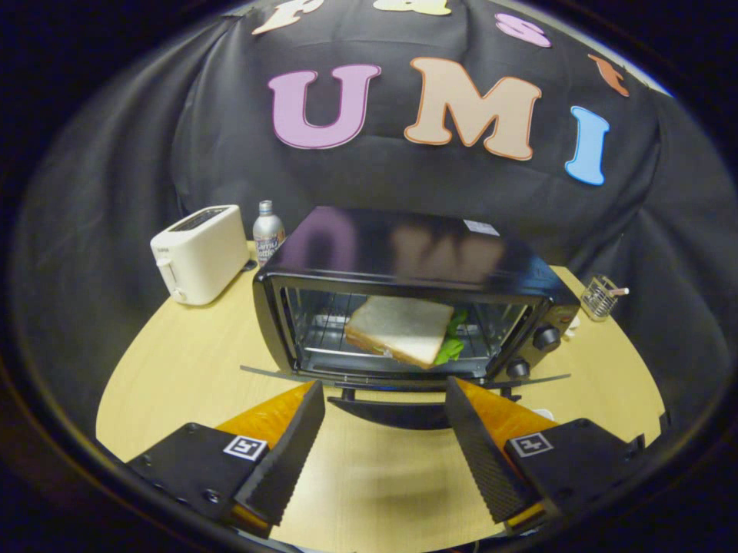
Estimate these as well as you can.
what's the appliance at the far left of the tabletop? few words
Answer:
A white pop-up toaster
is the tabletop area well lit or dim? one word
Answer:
Well-lit
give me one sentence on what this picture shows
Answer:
A fisheye view past two gripper fingers of a black toaster oven with a sandwich inside, on a pale wooden table in front of a black curtain with colourful letters.
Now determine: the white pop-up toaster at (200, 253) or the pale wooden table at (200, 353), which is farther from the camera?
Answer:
the white pop-up toaster
